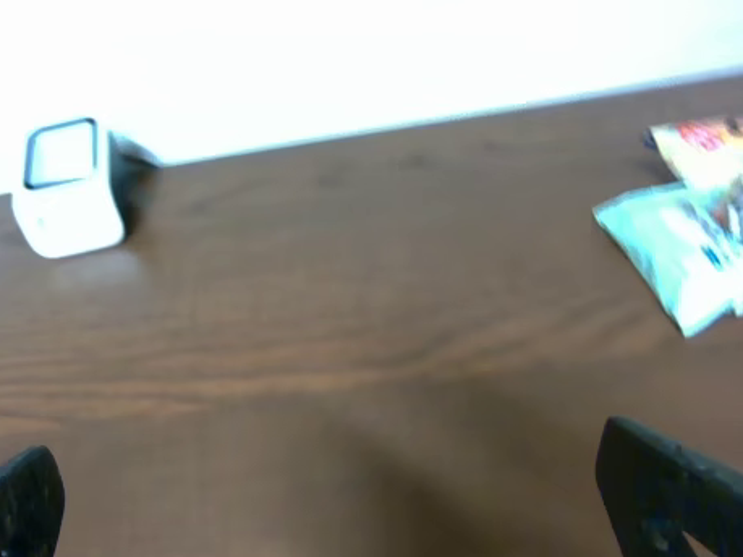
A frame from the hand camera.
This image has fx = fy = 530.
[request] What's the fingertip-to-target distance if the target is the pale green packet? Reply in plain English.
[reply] The distance from the fingertips to the pale green packet is 33.5 centimetres.
